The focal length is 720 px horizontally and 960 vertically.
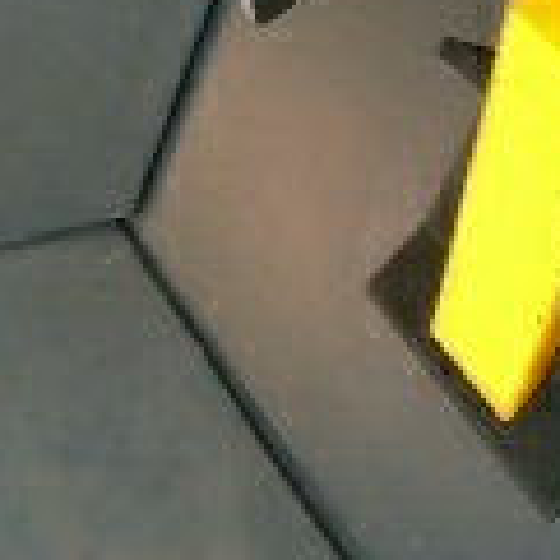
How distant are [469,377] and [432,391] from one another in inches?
1.96

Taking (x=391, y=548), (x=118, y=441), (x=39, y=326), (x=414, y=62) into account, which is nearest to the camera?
(x=414, y=62)

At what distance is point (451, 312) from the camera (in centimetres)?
31.3

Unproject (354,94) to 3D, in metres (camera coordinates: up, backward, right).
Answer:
(0.075, -0.388, 0.041)

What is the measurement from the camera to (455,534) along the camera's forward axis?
0.374 meters

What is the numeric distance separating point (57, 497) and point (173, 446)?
0.070 m

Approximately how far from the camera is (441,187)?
35.3cm

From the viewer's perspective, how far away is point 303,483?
437 mm

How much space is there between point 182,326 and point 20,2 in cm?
17.3

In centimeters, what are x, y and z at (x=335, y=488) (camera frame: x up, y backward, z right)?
(-9.1, -42.2, 3.3)

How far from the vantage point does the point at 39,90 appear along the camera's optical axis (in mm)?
466

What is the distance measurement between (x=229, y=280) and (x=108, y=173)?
98 mm

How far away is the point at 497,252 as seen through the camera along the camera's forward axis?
0.268m

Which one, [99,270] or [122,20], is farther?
[99,270]

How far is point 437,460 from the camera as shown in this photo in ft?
1.235

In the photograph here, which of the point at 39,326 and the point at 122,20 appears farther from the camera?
the point at 39,326

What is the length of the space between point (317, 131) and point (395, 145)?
0.051m

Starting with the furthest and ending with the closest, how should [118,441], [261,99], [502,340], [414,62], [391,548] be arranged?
1. [118,441]
2. [261,99]
3. [391,548]
4. [414,62]
5. [502,340]

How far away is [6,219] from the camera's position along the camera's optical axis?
1.663ft

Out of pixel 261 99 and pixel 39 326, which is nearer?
pixel 261 99

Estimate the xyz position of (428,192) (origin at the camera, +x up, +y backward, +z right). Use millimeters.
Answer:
(34, -365, 76)

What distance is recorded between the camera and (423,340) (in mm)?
336

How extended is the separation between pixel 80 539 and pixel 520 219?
30.4 centimetres
